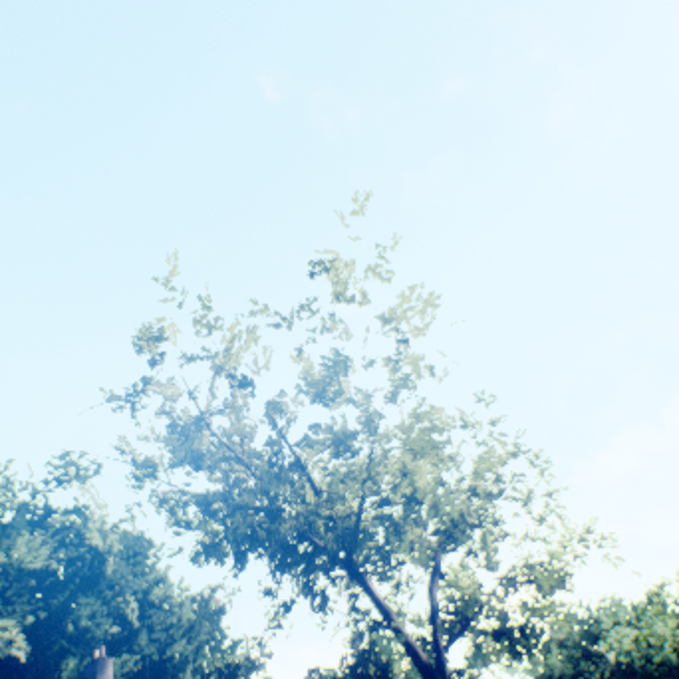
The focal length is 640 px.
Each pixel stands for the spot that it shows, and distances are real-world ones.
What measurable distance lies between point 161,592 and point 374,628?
30031 millimetres

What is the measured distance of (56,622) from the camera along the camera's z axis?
43.1 meters

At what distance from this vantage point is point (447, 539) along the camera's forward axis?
82.6 ft

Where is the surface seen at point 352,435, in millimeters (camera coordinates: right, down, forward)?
(337, 3413, 21167)

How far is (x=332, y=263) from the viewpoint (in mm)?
19774

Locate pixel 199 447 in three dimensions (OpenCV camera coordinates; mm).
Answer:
(-5073, 4042, 21999)

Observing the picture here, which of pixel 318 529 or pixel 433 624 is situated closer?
pixel 433 624

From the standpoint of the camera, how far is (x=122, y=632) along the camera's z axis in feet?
157

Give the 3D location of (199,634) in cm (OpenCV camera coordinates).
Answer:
(-1180, 2503, 4991)

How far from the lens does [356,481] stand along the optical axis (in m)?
20.9

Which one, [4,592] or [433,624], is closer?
[433,624]

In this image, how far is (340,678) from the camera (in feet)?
236

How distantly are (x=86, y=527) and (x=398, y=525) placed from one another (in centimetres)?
3523

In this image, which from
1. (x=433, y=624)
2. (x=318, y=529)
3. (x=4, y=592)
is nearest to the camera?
(x=433, y=624)

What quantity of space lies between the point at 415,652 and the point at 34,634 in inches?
1557

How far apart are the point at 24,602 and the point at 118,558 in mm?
7369

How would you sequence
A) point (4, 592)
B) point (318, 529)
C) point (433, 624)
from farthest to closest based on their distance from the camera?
point (4, 592) → point (318, 529) → point (433, 624)

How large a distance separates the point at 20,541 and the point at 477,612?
3414cm

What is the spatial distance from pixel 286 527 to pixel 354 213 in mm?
11315

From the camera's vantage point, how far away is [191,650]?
165 ft

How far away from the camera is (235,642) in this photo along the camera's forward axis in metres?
54.3

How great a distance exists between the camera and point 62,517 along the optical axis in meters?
48.7
